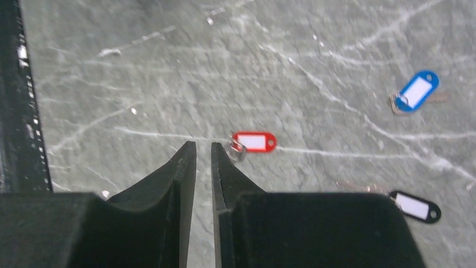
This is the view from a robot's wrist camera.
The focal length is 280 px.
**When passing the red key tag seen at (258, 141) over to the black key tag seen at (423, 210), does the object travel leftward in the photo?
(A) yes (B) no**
B

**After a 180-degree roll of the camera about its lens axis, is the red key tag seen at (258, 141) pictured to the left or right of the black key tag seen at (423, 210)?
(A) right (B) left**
A

